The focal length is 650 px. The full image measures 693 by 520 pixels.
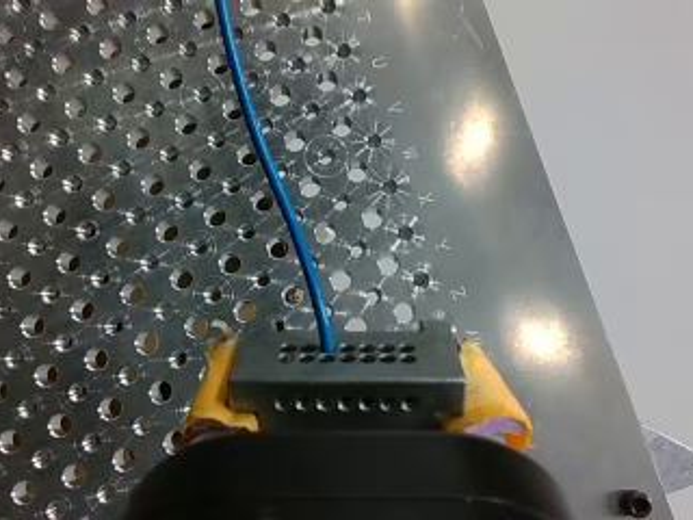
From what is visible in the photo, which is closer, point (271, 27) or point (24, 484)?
point (24, 484)

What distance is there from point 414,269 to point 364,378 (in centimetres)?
14.6

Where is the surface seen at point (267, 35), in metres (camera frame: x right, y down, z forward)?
(-0.033, -0.092, 0.272)

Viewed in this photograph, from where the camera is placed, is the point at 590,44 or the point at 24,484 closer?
the point at 24,484

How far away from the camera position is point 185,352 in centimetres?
25.3

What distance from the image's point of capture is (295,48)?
0.271 m

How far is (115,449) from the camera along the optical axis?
247 mm

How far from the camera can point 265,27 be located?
10.72 inches

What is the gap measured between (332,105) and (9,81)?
0.435 ft

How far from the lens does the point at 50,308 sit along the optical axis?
0.834ft

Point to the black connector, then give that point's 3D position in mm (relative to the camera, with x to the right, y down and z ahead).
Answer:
[351, 391], at (1, 23, 116)

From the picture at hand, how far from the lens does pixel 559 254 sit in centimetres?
26.1

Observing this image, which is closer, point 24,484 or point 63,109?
point 24,484

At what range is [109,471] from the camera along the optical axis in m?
0.246

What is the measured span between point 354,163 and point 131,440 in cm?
13.9

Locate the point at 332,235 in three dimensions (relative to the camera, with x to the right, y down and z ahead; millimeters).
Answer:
(-6, -10, 262)

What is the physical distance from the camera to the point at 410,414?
117 mm

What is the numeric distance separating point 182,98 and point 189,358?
0.345 ft
